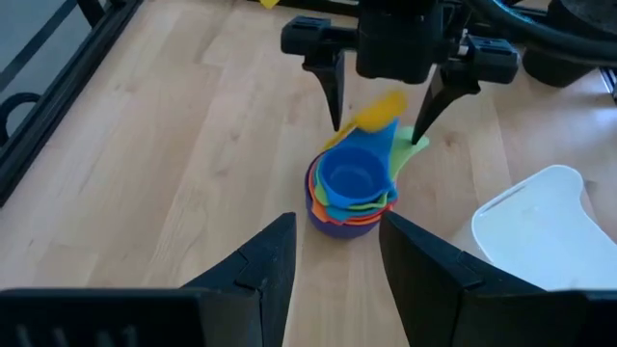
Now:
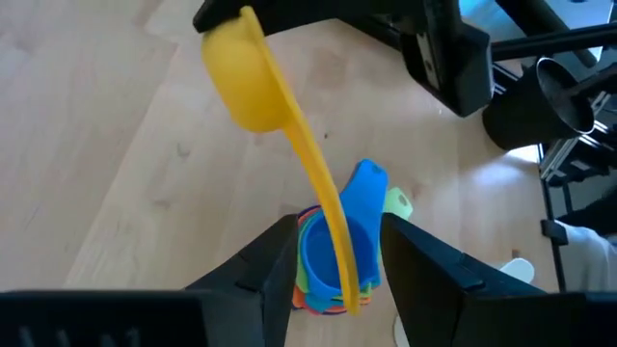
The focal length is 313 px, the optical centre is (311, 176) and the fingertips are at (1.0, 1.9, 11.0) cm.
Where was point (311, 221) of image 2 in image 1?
[324, 156]
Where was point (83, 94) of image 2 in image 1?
[164, 112]
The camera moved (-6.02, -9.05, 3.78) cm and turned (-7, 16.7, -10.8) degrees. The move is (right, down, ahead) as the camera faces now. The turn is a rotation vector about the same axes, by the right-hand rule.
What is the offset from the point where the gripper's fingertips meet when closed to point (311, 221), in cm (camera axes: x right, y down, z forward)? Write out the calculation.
Same point in image 1: (324, 156)
Lens distortion: small
Without the rotation = (324, 156) rotated by (7, -16.7, 10.8) degrees = (239, 110)
Parallax in y = 110 - 221 = -111 px
Pixels from centre = 110 - 176 = -66 px
Depth = (focal length · move down - pixels from centre · move ahead) / parallax = (313 · (-9.05) - (-66) · 3.78) / (-111) = (-2832.65 - (-249.48)) / (-111) = -2583.17 / (-111) = 23.3 cm
Right of the camera = (x - centre x) · depth / focal length = (311 - 311) · 23.3 / 313 = 0.0 cm
Down from the camera = (y - centre y) · depth / focal length = (221 - 176) · 23.3 / 313 = 3.3 cm
Offset = (right, down, depth) - fingertips = (0.0, 3.3, 23.3) - (1.0, 1.9, 11.0) = (-1.0, 1.4, 12.3) cm
Would closing now pinch that exact spot? no
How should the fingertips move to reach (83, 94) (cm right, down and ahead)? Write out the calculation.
Same point in image 1: (164, 112)
Lens distortion: small
Without the rotation = (164, 112) rotated by (7, -16.7, 10.8) degrees = (45, 8)
Parallax in y = 8 - 94 = -86 px
Pixels from centre = 8 - 176 = -168 px
Depth = (focal length · move down - pixels from centre · move ahead) / parallax = (313 · (-9.05) - (-168) · 3.78) / (-86) = (-2832.65 - (-635.04)) / (-86) = -2197.61 / (-86) = 25.6 cm
Right of the camera ≈ -18.9 cm
Down from the camera ≈ -6.8 cm
Offset = (right, down, depth) - fingertips = (-18.9, -6.8, 25.6) - (1.0, 1.9, 11.0) = (-19.9, -8.7, 14.6) cm
Would closing now pinch that exact spot? no
